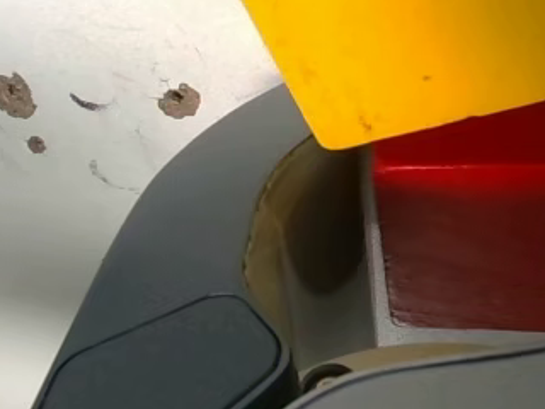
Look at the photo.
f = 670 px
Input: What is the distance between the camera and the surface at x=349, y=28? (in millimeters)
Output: 82 mm
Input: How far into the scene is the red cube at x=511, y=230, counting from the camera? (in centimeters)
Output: 10.3 cm
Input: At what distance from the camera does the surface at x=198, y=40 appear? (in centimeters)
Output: 13.6 cm
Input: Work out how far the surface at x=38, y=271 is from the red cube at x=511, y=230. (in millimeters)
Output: 146 mm
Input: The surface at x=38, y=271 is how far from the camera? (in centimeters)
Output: 20.3 cm
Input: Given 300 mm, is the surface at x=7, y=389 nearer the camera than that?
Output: yes
